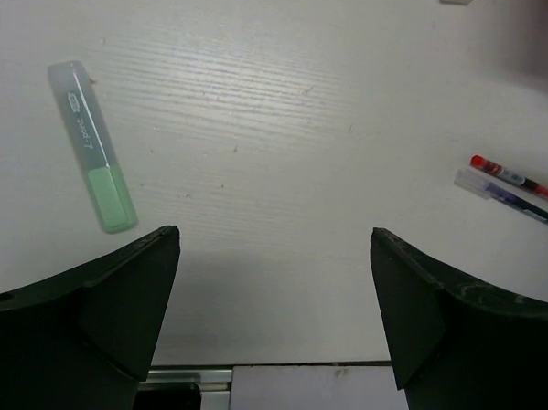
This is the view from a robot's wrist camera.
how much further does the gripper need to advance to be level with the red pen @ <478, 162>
152 mm
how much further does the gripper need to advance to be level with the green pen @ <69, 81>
123 mm
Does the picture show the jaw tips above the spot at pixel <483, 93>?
no
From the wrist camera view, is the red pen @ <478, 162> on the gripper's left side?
no
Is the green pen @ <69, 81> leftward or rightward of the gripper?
left
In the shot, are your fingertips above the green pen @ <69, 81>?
no
